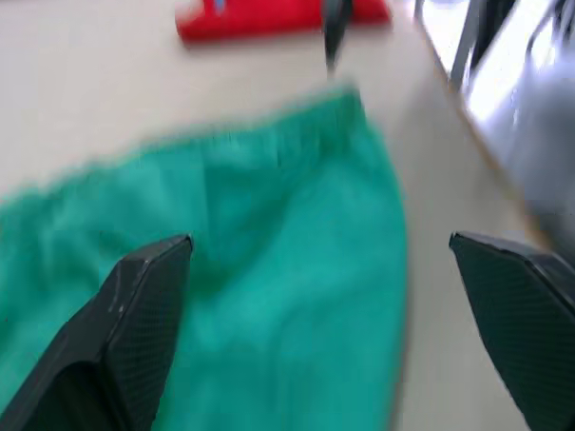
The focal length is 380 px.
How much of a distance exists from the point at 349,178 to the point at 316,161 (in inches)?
1.04

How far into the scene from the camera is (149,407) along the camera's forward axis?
0.228 ft

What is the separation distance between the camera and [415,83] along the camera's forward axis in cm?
33.7

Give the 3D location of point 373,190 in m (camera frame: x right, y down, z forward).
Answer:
(0.055, -0.016, 0.238)

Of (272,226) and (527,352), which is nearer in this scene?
(527,352)

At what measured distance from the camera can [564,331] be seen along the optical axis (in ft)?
0.206

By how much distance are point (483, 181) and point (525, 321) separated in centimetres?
20.5

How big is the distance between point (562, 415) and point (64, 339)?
0.085 metres

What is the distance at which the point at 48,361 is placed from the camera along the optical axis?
2.20 inches

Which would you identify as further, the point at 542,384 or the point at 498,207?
the point at 498,207

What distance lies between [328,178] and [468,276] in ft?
0.517

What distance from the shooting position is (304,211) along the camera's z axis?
22.8 centimetres

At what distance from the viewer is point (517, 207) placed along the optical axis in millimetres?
237

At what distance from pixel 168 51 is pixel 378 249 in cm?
38.1

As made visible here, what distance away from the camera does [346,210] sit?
0.741ft

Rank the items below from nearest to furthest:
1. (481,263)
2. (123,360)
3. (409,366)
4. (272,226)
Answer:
(123,360), (481,263), (409,366), (272,226)

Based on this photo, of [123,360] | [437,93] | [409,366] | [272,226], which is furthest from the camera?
[437,93]

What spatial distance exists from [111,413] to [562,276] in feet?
0.272

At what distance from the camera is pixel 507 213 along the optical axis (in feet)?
0.768

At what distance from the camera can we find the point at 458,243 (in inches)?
3.94

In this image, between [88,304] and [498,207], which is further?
[498,207]

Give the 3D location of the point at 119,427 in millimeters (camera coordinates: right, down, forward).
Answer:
(-29, 36, 62)

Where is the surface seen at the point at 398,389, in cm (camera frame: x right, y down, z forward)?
(4.7, 7.3, 15.7)
